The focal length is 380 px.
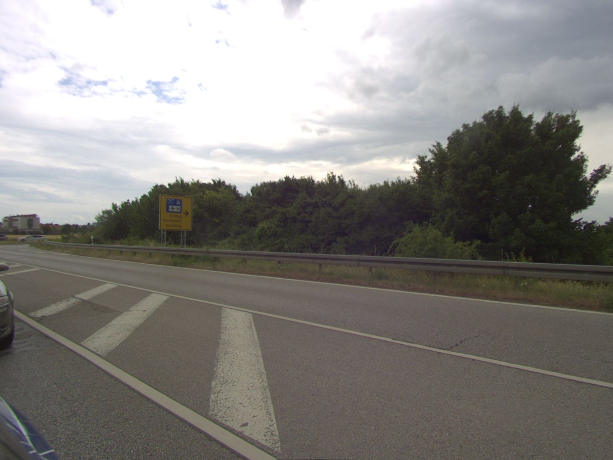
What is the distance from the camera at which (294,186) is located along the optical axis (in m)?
35.9

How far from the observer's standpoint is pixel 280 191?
110 feet

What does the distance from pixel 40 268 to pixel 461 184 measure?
20104 millimetres

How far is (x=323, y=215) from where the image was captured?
2441cm

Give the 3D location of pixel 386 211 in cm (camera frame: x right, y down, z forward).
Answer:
(515, -114, 2436)

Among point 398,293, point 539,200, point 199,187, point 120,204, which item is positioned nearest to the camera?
point 398,293

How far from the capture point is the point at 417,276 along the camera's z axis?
9994 mm

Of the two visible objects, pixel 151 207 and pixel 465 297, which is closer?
pixel 465 297

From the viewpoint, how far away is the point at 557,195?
1620 cm

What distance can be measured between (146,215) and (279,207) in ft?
43.3

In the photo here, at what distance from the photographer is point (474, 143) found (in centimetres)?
1831

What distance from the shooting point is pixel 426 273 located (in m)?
9.87

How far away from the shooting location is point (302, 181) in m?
32.7

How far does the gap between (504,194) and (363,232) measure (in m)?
9.66

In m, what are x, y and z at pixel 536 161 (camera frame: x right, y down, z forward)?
(10.64, -3.06, 17.35)

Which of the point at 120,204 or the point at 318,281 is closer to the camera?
the point at 318,281

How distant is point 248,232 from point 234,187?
13.9m

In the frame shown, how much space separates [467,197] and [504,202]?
6.80ft

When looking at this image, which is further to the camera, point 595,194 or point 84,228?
point 84,228

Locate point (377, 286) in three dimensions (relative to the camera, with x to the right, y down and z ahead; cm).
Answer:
(184, 144, 989)

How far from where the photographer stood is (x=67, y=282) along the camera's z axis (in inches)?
487

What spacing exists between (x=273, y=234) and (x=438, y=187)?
38.2 feet

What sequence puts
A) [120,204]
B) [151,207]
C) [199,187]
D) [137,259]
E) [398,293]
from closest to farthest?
[398,293] < [137,259] < [151,207] < [199,187] < [120,204]
